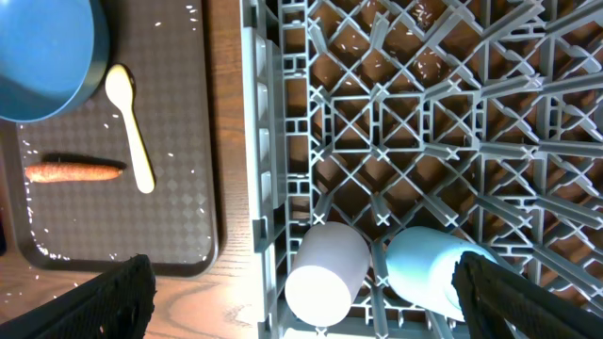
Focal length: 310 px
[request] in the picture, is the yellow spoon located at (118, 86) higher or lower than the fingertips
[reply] Higher
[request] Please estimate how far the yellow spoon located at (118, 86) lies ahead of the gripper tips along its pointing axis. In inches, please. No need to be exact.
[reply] 12 in
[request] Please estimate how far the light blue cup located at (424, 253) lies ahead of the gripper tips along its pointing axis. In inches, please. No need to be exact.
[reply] 5 in
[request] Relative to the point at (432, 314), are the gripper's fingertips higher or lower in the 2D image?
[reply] Higher
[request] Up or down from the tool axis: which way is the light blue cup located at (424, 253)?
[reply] Down
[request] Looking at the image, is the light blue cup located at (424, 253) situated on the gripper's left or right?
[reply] Right
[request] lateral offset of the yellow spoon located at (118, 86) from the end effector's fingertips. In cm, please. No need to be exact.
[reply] 22 cm to the left
